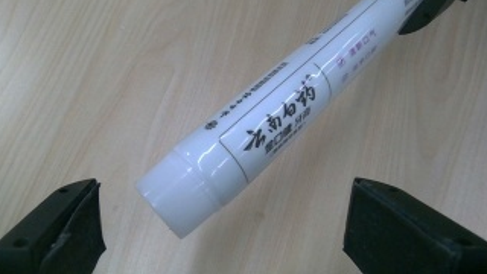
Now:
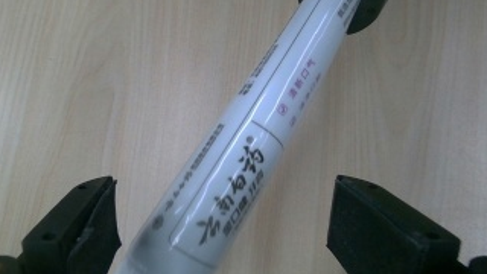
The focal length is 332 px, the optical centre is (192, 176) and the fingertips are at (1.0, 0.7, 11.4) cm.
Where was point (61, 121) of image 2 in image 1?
[119, 85]
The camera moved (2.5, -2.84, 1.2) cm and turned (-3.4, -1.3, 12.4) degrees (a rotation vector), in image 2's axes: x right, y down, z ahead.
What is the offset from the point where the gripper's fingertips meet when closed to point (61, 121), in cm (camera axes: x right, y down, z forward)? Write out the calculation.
In image 1: (119, 85)
Lens distortion: small
With the camera's turn undone = (119, 85) rotated by (3.4, 1.3, -12.4) degrees = (106, 82)
Parallax in x = 106 - 61 = 45 px
Pixels from centre = 106 - 192 = -86 px
Depth = (focal length * move right - pixels from centre * move ahead) / parallax = (332 * 2.5 - (-86) * 1.2) / 45 = (830 - (-103.2)) / 45 = 933.2 / 45 = 20.7 cm
Right of the camera = (x - centre x) * depth / focal length = (61 - 192) * 20.7 / 332 = -8.2 cm
Down from the camera = (y - centre y) * depth / focal length = (121 - 176) * 20.7 / 332 = -3.4 cm
From the fingertips = (right, down, depth) - fingertips = (-8.2, -3.4, 20.7) - (1.0, 0.7, 11.4) = (-9.2, -4.1, 9.3) cm
Between the fingers? no
